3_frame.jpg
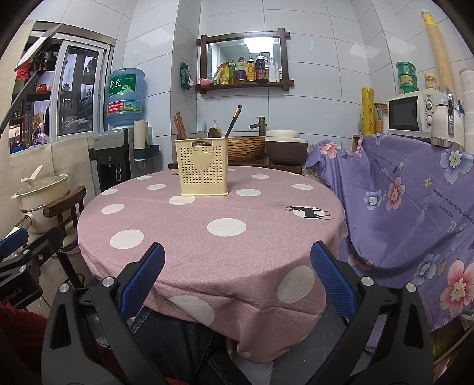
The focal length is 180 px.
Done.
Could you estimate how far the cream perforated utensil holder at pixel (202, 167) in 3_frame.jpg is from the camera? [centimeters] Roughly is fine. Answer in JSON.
{"result_cm": 47}

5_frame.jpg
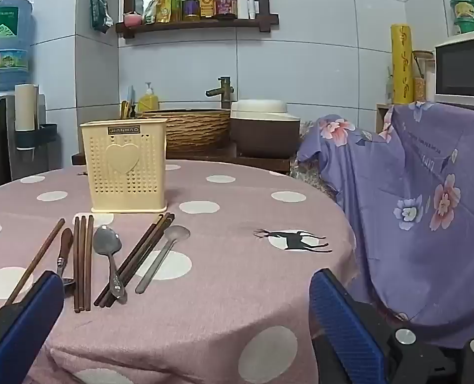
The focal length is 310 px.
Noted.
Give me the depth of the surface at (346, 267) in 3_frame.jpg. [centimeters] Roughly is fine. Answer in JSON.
{"result_cm": 8}

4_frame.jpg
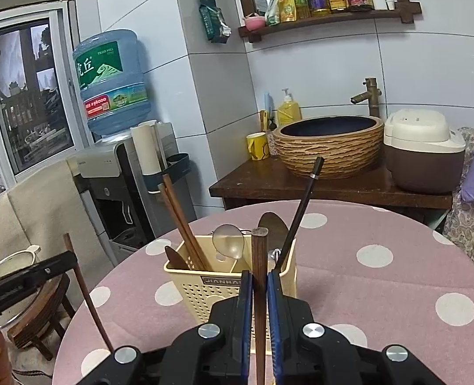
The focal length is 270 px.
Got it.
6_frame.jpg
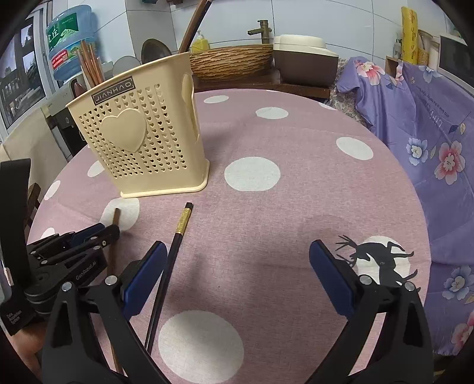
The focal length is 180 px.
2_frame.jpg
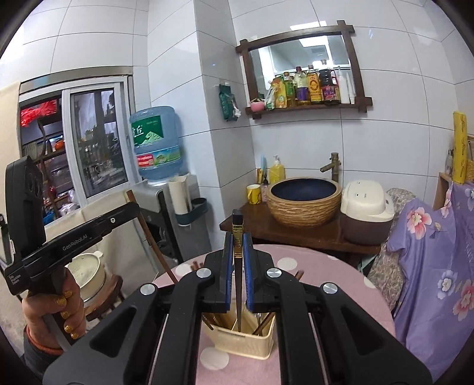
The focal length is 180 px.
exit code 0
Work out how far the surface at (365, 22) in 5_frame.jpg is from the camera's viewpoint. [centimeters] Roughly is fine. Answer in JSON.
{"result_cm": 123}

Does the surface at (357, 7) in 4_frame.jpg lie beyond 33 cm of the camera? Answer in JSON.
{"result": true}

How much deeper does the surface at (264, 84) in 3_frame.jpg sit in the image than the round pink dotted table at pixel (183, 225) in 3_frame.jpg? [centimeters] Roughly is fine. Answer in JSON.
{"result_cm": 83}

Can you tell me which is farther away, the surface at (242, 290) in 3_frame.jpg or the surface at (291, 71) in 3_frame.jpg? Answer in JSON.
{"result": "surface at (291, 71) in 3_frame.jpg"}

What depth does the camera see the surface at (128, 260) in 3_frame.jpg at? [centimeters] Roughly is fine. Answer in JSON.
{"result_cm": 22}

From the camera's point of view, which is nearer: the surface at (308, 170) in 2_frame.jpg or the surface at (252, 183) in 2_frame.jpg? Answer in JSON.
{"result": "surface at (308, 170) in 2_frame.jpg"}

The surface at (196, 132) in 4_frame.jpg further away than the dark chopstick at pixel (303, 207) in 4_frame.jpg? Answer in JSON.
{"result": true}

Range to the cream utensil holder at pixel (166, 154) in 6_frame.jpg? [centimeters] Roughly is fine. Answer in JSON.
{"result_cm": 18}

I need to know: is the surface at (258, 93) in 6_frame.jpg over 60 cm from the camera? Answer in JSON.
{"result": false}

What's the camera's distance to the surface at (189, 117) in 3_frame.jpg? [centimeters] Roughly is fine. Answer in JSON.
{"result_cm": 129}

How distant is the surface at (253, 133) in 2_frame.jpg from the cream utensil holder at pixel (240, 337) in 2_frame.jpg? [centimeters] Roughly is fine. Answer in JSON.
{"result_cm": 113}

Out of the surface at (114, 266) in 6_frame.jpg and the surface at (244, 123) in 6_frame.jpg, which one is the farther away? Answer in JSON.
{"result": "surface at (244, 123) in 6_frame.jpg"}

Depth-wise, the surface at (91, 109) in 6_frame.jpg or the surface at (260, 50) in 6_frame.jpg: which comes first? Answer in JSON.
{"result": "surface at (91, 109) in 6_frame.jpg"}

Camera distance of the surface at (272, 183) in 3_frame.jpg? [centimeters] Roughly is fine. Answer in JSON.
{"result_cm": 60}

